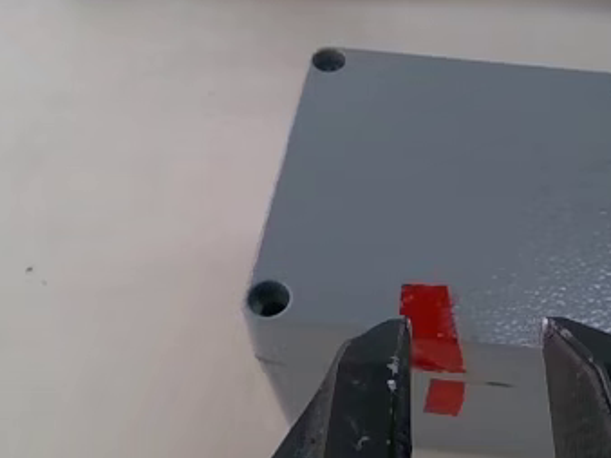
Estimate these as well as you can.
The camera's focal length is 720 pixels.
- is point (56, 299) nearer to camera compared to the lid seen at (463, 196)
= no
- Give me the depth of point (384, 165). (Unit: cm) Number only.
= 14.9
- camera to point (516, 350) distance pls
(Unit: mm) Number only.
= 122
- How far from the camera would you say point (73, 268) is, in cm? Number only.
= 21.6
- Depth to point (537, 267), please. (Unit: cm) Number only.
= 13.0
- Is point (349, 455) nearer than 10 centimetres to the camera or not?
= yes
